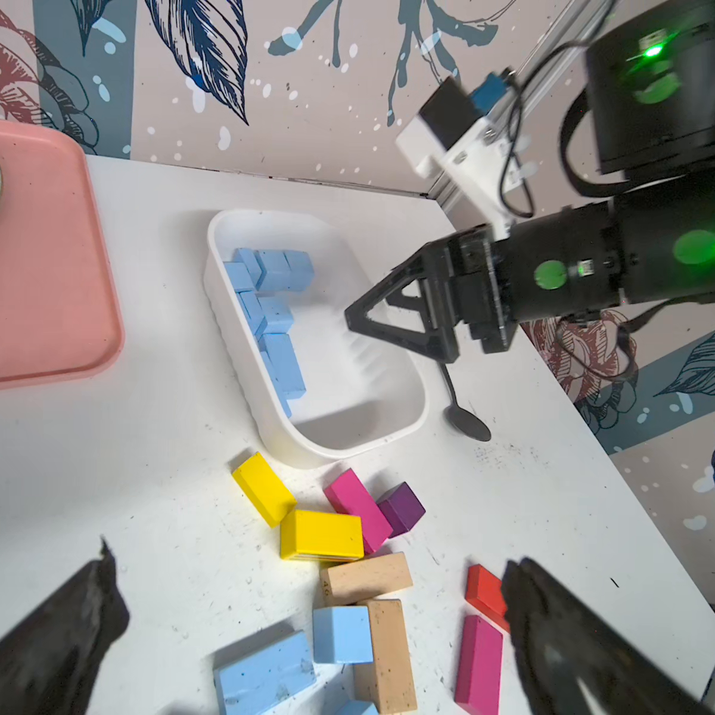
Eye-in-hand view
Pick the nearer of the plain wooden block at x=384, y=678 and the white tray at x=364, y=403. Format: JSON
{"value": "plain wooden block"}

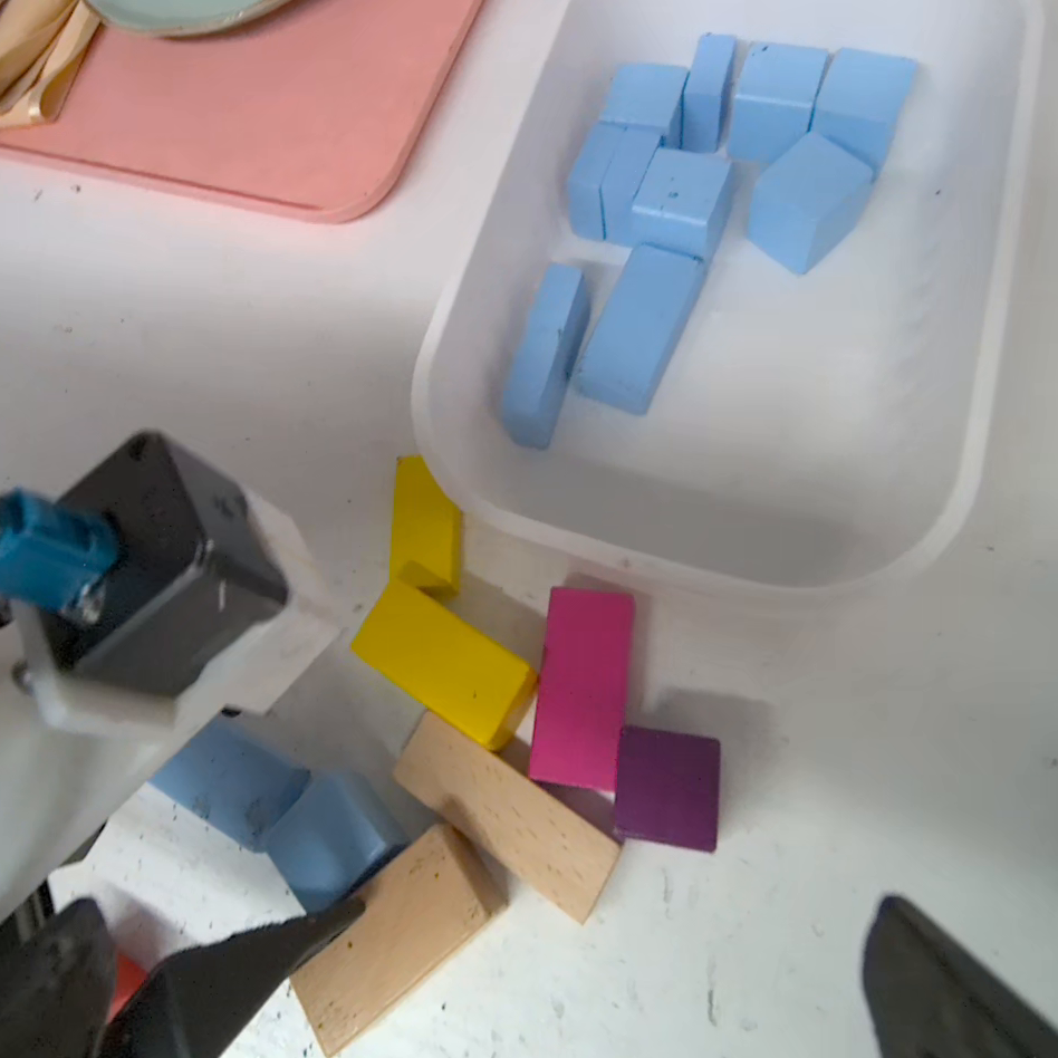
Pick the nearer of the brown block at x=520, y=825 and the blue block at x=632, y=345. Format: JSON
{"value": "brown block"}

